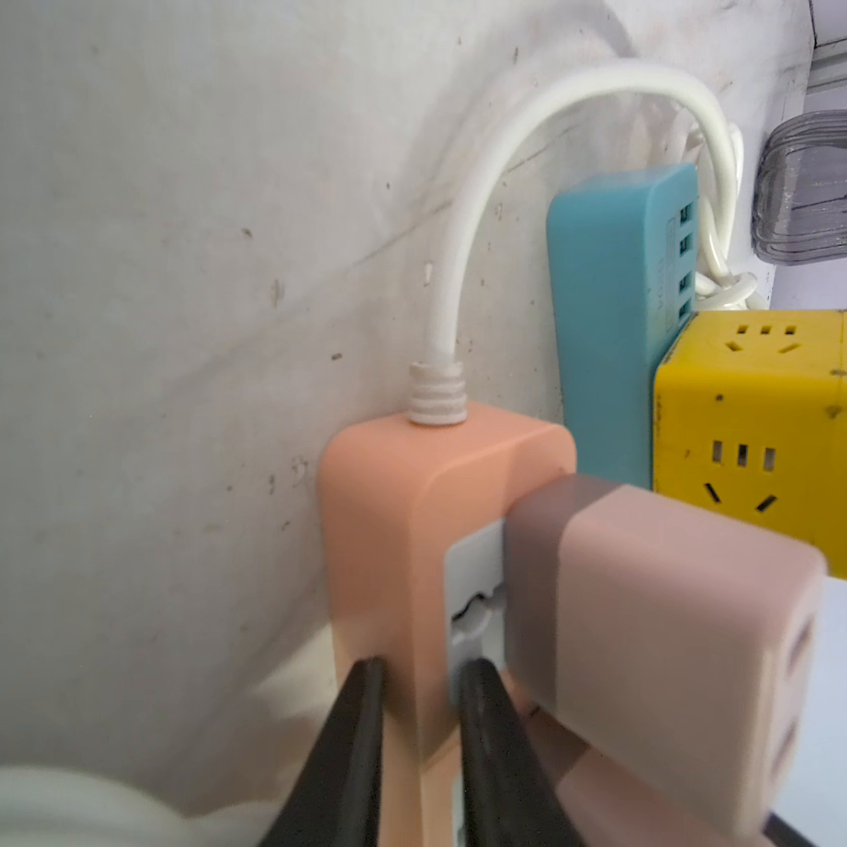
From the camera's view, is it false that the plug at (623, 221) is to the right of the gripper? no
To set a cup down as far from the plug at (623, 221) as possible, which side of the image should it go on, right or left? left
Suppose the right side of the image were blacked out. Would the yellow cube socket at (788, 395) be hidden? yes
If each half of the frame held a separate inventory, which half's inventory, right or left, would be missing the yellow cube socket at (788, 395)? left
